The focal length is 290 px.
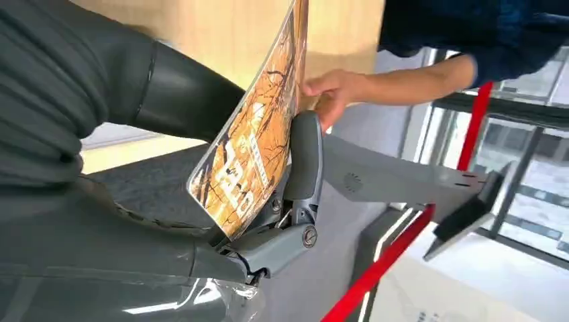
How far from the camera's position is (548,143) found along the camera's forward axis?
2854 millimetres

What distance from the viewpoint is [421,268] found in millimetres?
2856

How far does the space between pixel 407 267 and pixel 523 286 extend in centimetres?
95.8

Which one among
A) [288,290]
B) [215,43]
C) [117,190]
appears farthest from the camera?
[288,290]

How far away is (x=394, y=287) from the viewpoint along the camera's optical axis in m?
3.096

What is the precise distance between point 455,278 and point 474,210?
7.291 feet

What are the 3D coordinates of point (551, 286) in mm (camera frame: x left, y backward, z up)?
(-2385, -2582, -1103)

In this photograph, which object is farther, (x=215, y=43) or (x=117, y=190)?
(x=117, y=190)

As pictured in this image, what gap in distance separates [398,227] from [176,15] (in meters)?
3.552

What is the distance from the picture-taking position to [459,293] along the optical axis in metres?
2.669

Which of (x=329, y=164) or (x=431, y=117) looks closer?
(x=329, y=164)

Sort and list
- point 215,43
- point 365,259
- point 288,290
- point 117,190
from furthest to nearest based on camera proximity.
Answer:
point 365,259 → point 288,290 → point 117,190 → point 215,43

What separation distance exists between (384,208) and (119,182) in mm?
3296

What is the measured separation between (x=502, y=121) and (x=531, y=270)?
1.493m

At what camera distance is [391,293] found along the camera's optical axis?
123.44 inches

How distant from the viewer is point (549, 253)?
2983 millimetres

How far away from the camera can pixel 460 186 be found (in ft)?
3.366

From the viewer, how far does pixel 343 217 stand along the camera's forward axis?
2.754m

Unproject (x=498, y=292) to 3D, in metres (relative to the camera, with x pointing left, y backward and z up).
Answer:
(-1.872, -2.523, -1.140)

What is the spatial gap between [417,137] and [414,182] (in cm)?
233.6

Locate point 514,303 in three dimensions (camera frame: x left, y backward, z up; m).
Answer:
(-1.930, -2.413, -1.180)

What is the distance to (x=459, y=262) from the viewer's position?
2.878 metres

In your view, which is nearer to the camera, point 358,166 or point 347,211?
point 358,166
